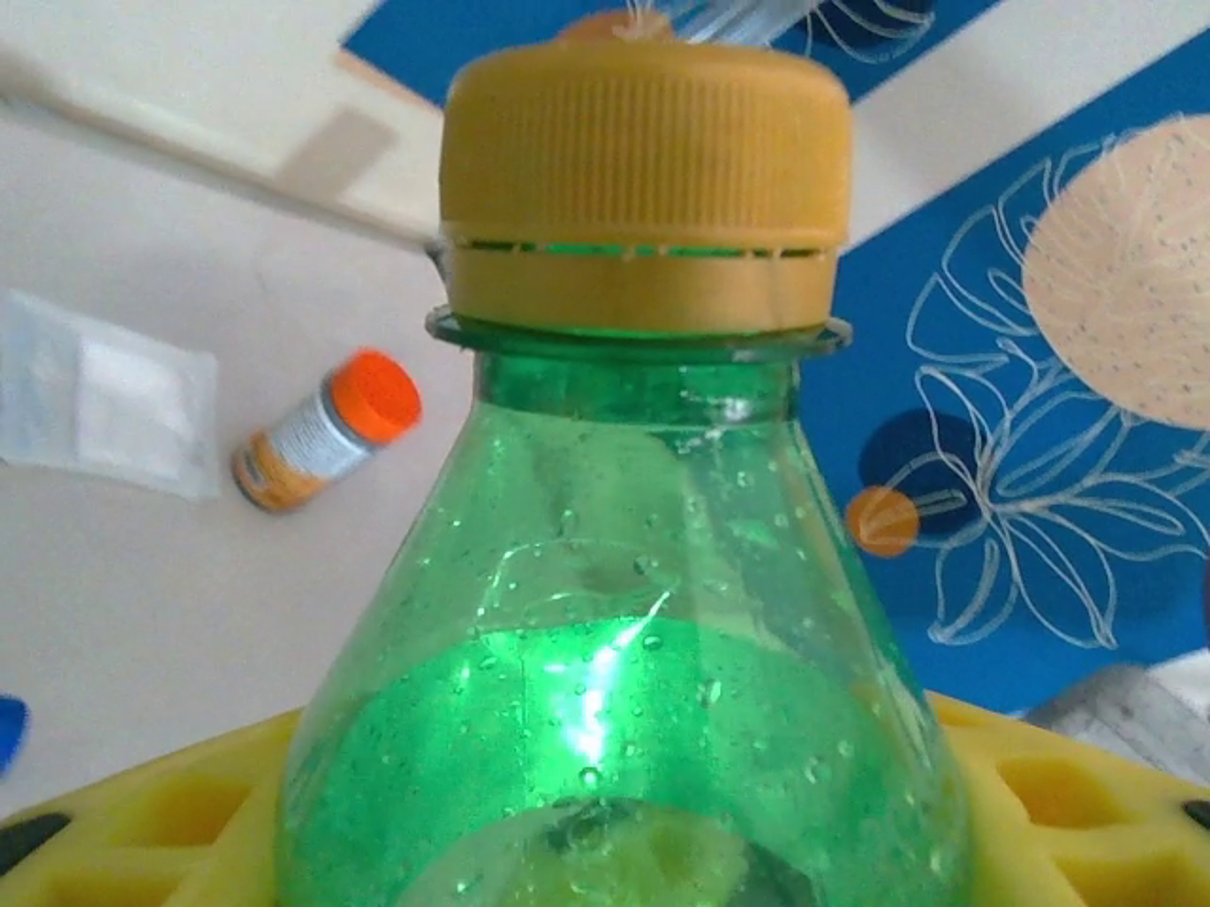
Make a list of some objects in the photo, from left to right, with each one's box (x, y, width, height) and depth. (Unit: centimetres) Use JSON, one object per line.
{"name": "clear plastic packet", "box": [0, 291, 217, 208], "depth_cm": 37.5}
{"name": "blue plastic object", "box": [0, 695, 28, 82], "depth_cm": 26.0}
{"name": "orange-capped pill bottle", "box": [231, 350, 191, 162], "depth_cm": 39.6}
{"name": "blue floral fabric", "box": [802, 32, 408, 678], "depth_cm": 59.5}

